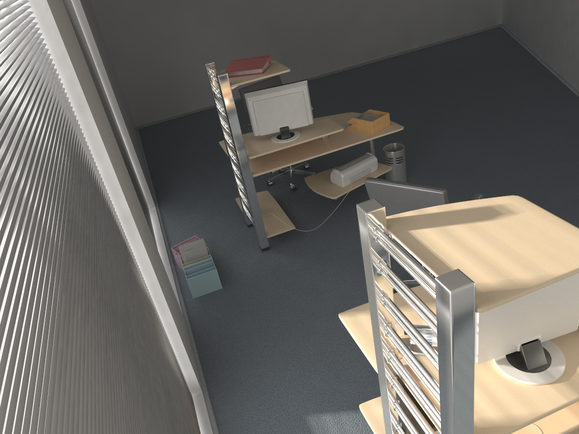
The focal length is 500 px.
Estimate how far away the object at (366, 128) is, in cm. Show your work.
Endpoints: (347, 127), (389, 126)
Physical size ≈ 36.8 cm
Apparent size = sqrt((389 - 347)^2 + (127 - 126)^2) = 42 px
Depth = focal length * physical size / apparent size = 500 * 36.8 / 42 = 438.1 cm
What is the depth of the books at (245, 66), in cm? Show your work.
Endpoints: (225, 70), (270, 63)
Physical size ≈ 35.5 cm
Apparent size = sqrt((270 - 225)^2 + (70 - 63)^2) = 46 px
Depth = focal length * physical size / apparent size = 500 * 35.5 / 46 = 385.9 cm
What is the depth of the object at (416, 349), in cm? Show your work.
Endpoints: (422, 325), (422, 355)
Physical size ≈ 11.6 cm
Apparent size = 355 - 325 = 30 px
Depth = focal length * physical size / apparent size = 500 * 11.6 / 30 = 193.3 cm
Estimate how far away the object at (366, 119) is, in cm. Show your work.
Endpoints: (350, 118), (389, 125)
Physical size ≈ 34.3 cm
Apparent size = sqrt((389 - 350)^2 + (125 - 118)^2) = 40 px
Depth = focal length * physical size / apparent size = 500 * 34.3 / 40 = 428.8 cm
